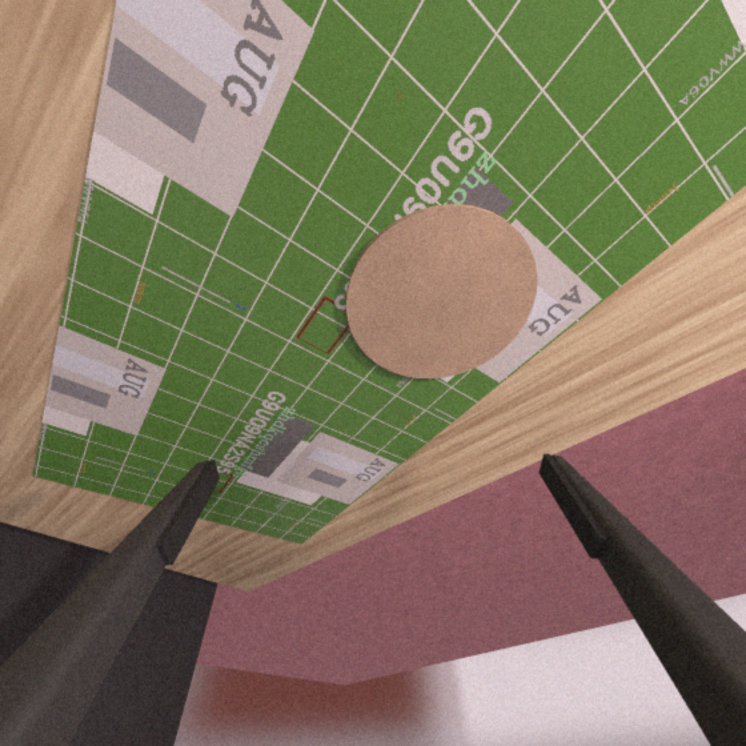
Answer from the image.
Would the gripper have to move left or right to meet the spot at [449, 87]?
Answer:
Right
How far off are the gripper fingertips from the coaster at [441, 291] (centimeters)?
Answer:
Roughly 9.5 centimetres
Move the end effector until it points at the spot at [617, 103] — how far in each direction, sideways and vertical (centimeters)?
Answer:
8.9 centimetres to the right, 11.2 centimetres up
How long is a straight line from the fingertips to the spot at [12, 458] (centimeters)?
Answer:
Roughly 29.2 centimetres
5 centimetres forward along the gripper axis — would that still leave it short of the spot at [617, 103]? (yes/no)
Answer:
Yes
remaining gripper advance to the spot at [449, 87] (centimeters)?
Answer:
Roughly 6.5 centimetres
